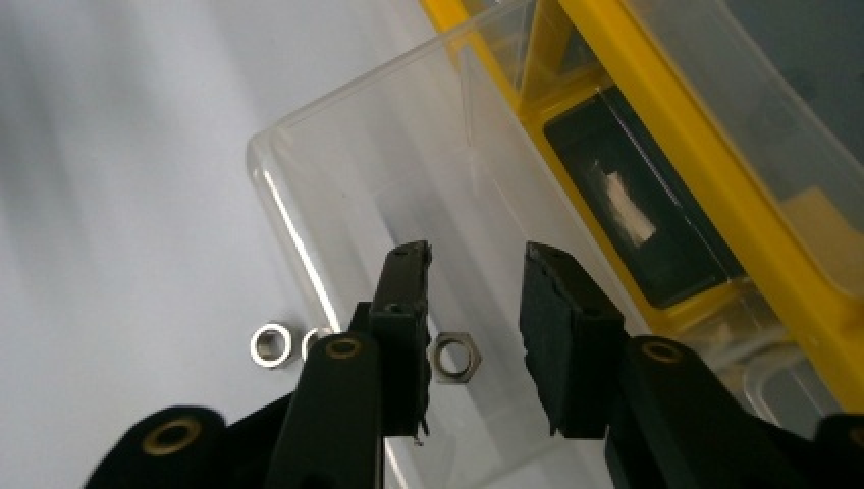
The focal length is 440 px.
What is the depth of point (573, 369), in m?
0.075
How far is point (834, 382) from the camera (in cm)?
10.1
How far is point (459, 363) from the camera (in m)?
0.186
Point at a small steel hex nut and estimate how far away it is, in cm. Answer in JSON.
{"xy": [449, 339], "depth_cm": 18.3}
